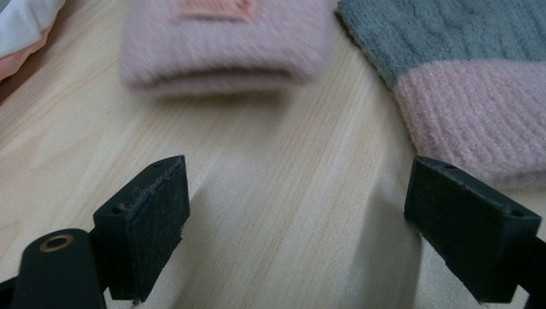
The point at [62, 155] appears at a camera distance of 0.113 meters.
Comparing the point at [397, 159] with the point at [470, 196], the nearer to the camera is the point at [470, 196].
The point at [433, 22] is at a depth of 0.134 meters.
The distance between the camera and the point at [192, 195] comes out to 0.106 meters.
